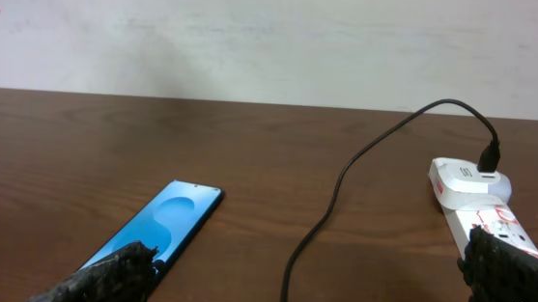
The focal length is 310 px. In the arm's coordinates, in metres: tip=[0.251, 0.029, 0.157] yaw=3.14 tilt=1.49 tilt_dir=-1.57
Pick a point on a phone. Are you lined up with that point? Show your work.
Phone: at (168, 222)
Going straight down, the gripper lands: below the image
Gap right in the image ≈ -0.138 m
Gap up in the image ≈ 0.183 m
Image right, in the arm's axes = (cos(yaw), sin(yaw)) = (cos(3.14), sin(3.14)) = (-1.000, 0.002)
Image up, in the arm's axes = (-sin(yaw), cos(yaw)) = (-0.002, -1.000)
Move = gap right × image right + gap up × image up = -0.138 × (-1.000, 0.002) + 0.183 × (-0.002, -1.000) = (0.138, -0.183) m
Target = tip + move = (0.251, 0.029) + (0.138, -0.183) = (0.389, -0.154) m
Length of the move = √(0.138² + (-0.183)²) = 0.229 m
Lined up (within 0.02 m)? 0.229 ≥ 0.02, so no
